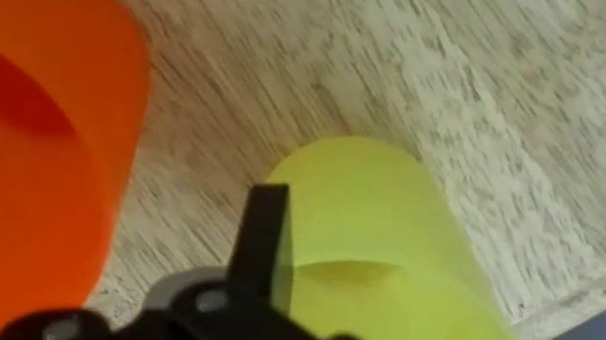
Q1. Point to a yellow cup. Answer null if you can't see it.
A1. (371, 213)

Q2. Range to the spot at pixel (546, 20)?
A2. The spot at pixel (546, 20) sits about 8.9 in away.

